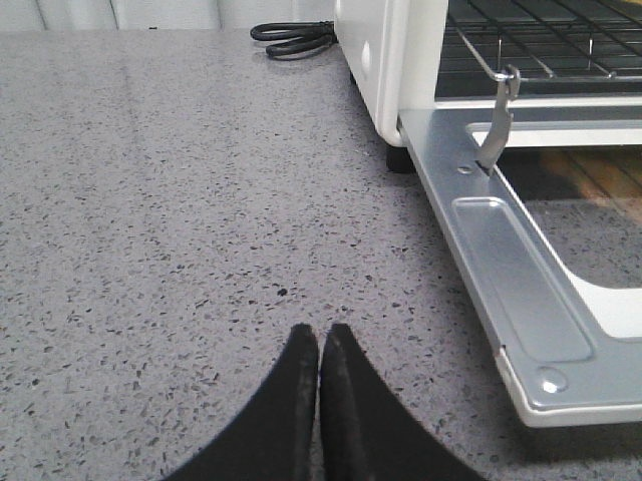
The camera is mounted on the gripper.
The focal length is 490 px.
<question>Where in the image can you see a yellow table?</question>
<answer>I'd need a view that shows the yellow table, and this one doesn't.</answer>
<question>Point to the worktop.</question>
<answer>(181, 199)</answer>
